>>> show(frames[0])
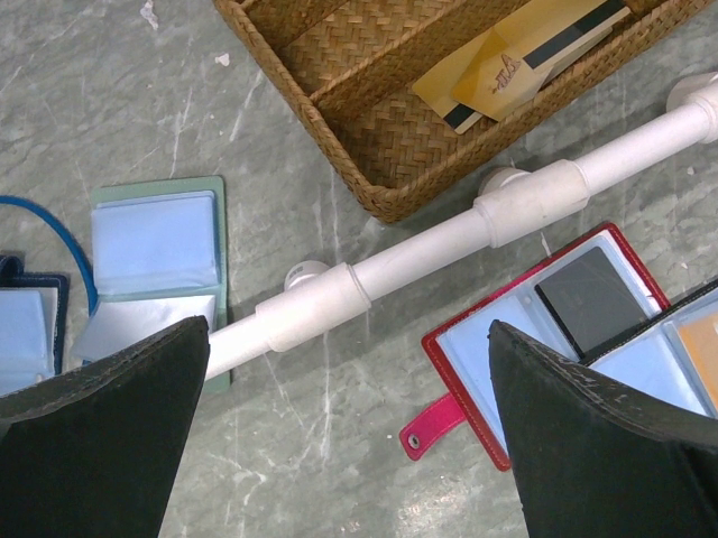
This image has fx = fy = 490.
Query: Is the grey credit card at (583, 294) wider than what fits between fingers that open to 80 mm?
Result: no
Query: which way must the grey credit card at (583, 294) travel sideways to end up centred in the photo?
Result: left
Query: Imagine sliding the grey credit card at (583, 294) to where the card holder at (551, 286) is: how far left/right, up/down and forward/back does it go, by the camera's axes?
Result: left 22 mm, up 5 mm and forward 2 mm
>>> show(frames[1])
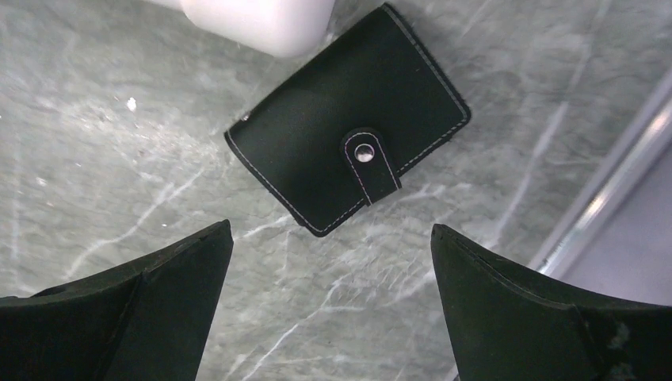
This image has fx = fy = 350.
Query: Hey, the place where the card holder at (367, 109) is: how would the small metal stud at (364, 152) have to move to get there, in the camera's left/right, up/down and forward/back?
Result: right 1 mm, up 21 mm and back 3 mm
